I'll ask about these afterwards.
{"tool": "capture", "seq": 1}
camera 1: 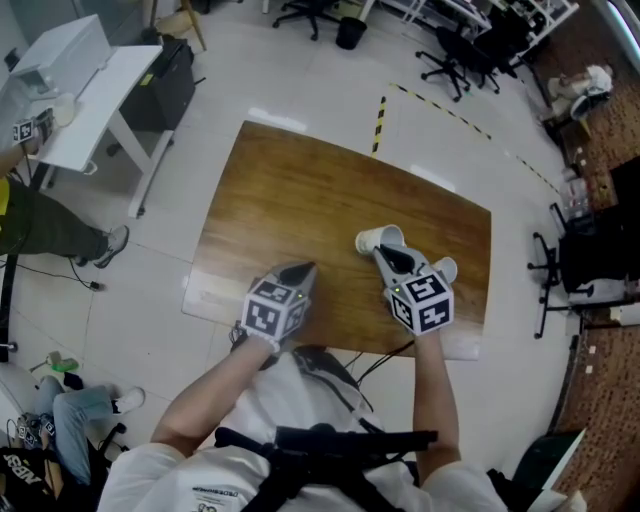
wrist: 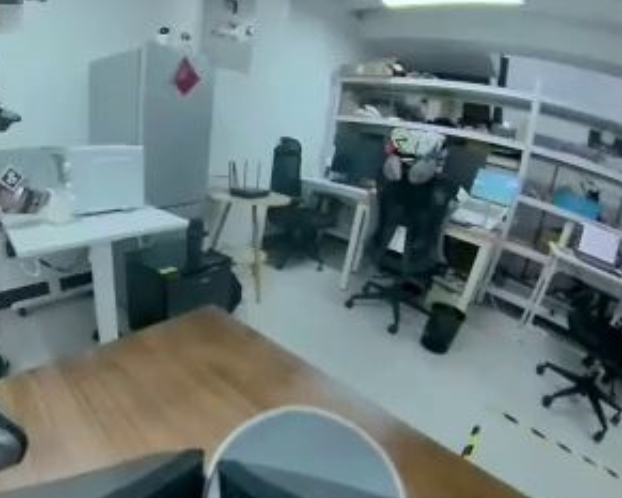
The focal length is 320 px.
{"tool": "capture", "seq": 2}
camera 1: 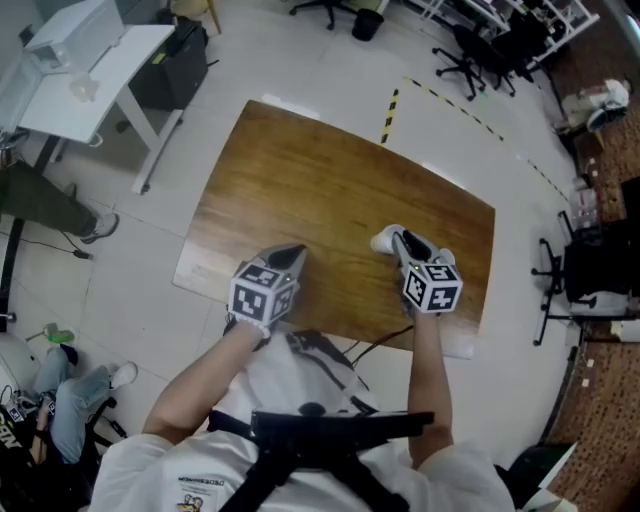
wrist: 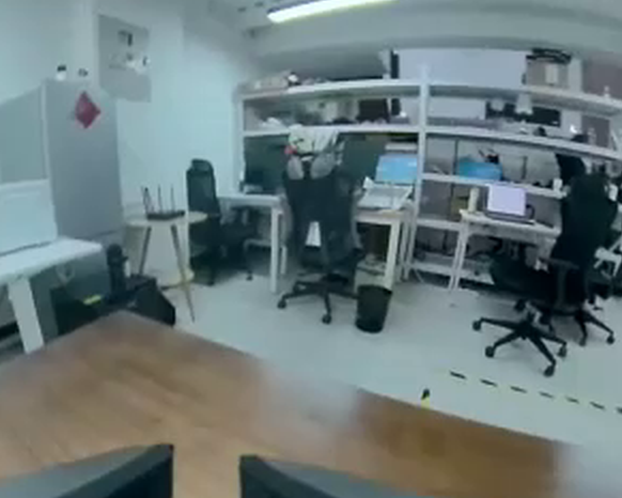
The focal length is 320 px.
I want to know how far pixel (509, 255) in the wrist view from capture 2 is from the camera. 10.6 ft
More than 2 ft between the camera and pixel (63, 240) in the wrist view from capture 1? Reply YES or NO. YES
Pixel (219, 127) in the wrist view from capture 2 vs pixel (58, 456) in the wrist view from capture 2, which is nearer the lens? Pixel (58, 456) in the wrist view from capture 2
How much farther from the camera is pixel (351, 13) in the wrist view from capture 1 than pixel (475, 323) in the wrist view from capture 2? 3.4 ft
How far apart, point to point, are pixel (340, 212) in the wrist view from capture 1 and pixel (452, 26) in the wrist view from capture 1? 7.4 ft
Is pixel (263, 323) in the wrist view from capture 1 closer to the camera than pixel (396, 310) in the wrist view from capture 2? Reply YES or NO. YES
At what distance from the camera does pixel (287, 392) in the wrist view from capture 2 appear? 1.3 ft
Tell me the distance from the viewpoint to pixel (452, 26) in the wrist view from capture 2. 9.6 ft
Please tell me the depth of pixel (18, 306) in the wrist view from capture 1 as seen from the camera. 4.4 ft
